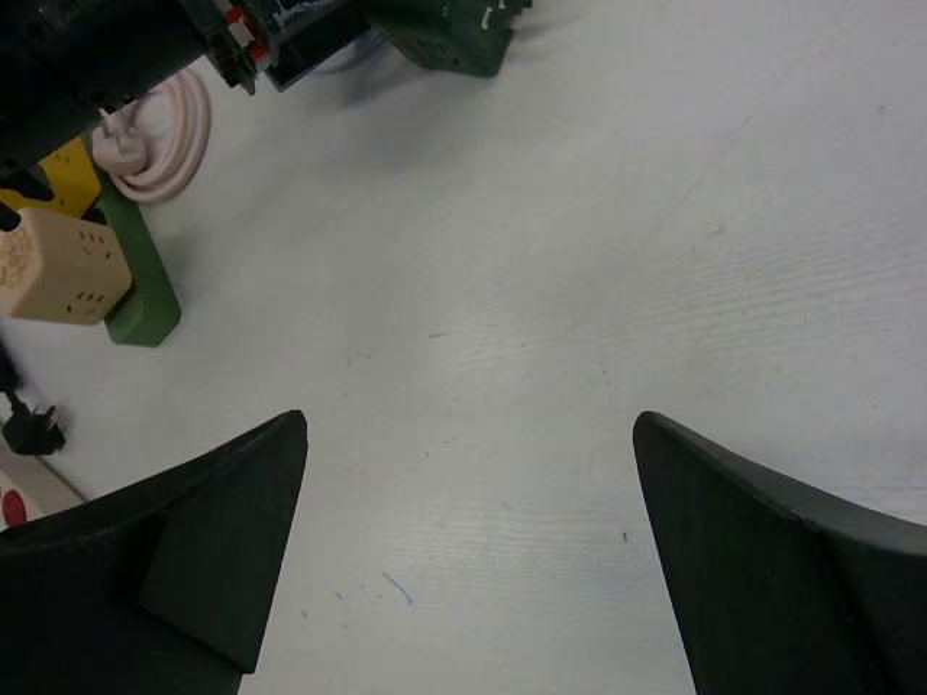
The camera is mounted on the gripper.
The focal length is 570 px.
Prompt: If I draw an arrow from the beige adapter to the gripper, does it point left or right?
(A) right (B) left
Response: A

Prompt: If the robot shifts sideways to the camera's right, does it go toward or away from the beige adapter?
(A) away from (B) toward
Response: A

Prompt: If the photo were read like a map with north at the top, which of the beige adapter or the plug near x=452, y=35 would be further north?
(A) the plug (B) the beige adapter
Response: A

